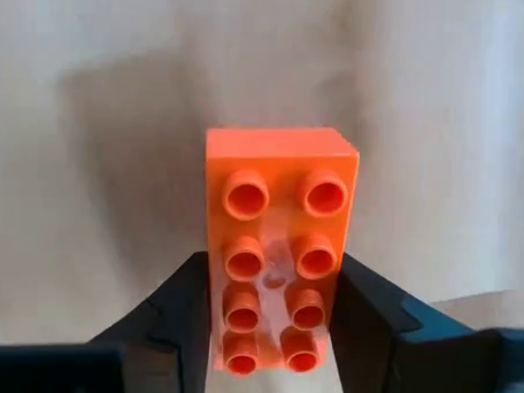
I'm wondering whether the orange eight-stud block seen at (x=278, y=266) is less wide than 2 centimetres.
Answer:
no
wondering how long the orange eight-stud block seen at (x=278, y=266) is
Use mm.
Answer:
62
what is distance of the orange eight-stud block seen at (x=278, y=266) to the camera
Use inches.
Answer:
3.4
